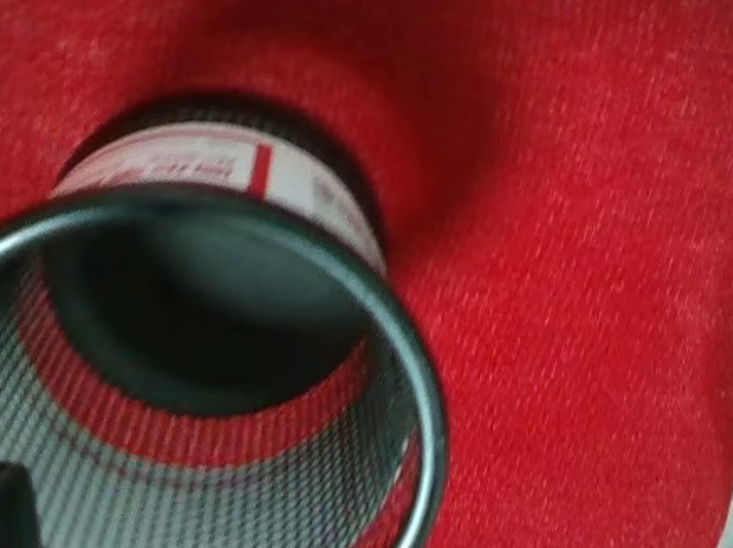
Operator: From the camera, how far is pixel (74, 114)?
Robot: Somewhere near 0.243 meters.
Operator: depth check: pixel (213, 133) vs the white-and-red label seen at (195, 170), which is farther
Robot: Farther: pixel (213, 133)
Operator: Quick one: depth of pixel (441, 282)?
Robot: About 0.263 meters.
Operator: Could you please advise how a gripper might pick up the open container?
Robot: Gently grip it by the rim.
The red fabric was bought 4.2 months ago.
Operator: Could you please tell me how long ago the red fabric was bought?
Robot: The red fabric was bought 4.2 months ago.
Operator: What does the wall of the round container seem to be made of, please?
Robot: It seems to be made of dark metal mesh.
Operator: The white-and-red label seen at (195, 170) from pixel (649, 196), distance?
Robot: That's roughly 0.133 meters.
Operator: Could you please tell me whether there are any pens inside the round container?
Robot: No, there are no pens visible inside it.
